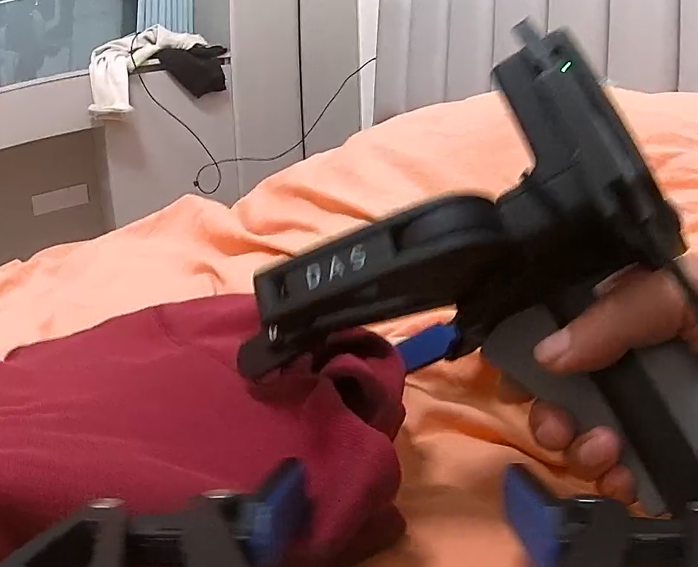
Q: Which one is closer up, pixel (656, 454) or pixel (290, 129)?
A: Pixel (656, 454).
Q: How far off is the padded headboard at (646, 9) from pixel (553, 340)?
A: 99.1 cm.
